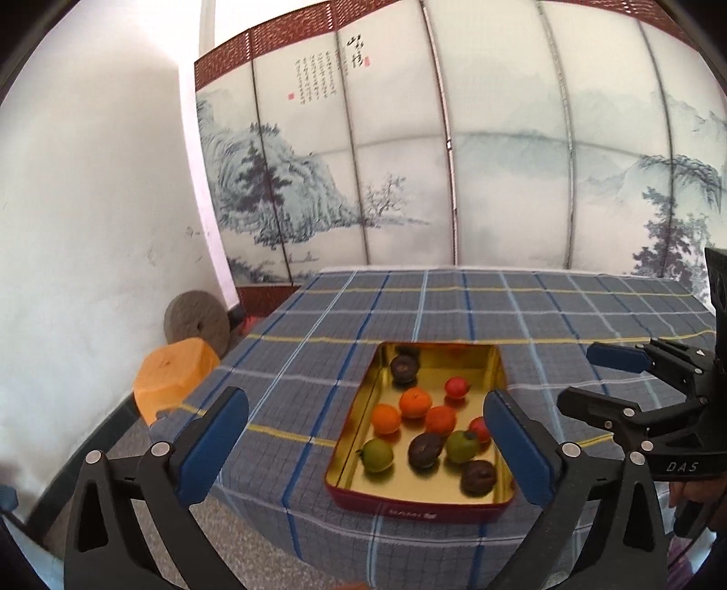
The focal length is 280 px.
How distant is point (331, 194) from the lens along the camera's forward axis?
1.318 meters

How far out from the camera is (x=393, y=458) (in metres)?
0.267

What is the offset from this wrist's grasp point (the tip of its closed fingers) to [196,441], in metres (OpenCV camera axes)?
(-0.052, 0.007, -0.062)

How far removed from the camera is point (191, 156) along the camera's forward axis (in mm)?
1363

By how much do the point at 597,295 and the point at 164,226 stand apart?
1.987 meters

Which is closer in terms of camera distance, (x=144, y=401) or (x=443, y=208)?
(x=144, y=401)

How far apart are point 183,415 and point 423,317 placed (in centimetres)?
48.0

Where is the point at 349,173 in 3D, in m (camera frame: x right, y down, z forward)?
(-0.073, -0.646, 1.244)

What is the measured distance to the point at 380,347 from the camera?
1.316ft

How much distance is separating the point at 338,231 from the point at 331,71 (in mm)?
855

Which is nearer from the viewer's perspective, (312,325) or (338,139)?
(312,325)

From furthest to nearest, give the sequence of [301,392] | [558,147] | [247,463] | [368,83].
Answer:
[368,83]
[558,147]
[301,392]
[247,463]

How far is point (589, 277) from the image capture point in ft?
1.983

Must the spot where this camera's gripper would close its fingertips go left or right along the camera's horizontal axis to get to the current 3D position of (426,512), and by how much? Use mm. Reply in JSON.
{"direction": "right", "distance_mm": 55}

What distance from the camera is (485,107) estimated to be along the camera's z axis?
76.1 centimetres

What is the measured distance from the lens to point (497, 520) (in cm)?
18.8

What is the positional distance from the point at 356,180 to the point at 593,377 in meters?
1.244

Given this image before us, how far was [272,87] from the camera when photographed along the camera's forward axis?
1.073 metres

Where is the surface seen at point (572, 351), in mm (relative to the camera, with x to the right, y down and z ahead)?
(356, 77, 376)

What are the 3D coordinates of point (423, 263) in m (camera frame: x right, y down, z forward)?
(0.263, -0.195, 1.210)

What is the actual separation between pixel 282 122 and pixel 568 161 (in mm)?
1336

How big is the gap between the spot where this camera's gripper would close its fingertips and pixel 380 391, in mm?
267

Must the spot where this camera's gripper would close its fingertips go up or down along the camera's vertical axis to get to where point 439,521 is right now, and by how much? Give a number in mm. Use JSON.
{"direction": "down", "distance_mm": 169}

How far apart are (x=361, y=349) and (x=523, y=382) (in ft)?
0.899

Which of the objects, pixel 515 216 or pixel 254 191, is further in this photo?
pixel 254 191

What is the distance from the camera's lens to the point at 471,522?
0.628 feet

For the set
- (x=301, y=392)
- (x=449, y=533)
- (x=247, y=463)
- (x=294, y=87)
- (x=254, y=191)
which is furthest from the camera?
(x=254, y=191)
